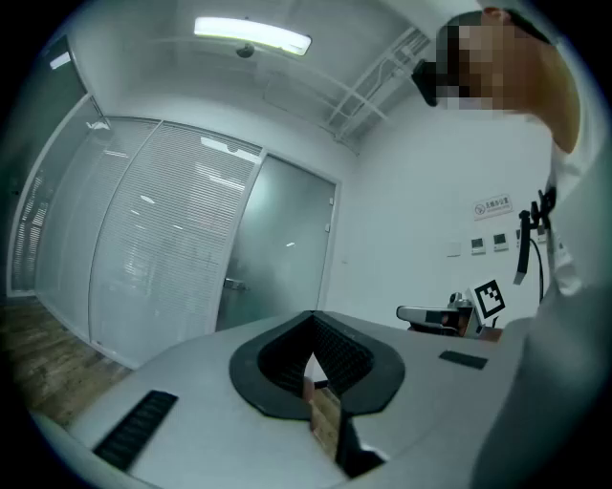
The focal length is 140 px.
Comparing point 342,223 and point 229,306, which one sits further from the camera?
point 342,223

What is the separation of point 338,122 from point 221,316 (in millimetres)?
2715

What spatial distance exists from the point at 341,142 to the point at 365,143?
34.5 cm

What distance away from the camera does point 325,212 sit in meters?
1.497

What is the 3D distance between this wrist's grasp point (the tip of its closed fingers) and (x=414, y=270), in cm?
104.2

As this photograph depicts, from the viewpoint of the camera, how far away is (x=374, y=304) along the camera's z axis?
3.377ft

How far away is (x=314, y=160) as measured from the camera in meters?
1.496

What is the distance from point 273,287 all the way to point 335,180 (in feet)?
4.329

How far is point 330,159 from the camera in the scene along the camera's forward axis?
160.7 cm

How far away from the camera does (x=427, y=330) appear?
187mm

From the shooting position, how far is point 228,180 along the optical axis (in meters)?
1.084

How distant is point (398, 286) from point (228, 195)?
1.493m

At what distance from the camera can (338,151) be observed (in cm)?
169.5

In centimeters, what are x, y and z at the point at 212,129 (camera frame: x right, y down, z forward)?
(-90.9, -108.9, 102.6)

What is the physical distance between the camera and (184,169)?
923 mm

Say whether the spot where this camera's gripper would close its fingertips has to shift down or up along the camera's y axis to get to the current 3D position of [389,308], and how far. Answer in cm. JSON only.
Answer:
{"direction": "down", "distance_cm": 42.4}

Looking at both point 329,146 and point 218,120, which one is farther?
point 329,146

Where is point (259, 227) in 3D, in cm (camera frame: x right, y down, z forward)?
(-40.6, -12.4, 118.9)

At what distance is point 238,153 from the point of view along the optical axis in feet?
3.754

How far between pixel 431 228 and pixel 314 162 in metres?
1.306

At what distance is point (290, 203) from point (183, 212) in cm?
92.1

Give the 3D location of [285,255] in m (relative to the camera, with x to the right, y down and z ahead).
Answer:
(-0.193, 0.116, 1.253)

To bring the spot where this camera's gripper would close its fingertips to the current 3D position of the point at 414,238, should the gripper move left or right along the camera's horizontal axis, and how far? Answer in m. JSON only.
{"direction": "right", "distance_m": 0.772}

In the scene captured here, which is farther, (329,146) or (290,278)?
(329,146)

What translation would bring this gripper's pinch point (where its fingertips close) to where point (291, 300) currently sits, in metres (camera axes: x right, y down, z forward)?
(-0.151, 0.461, 1.108)
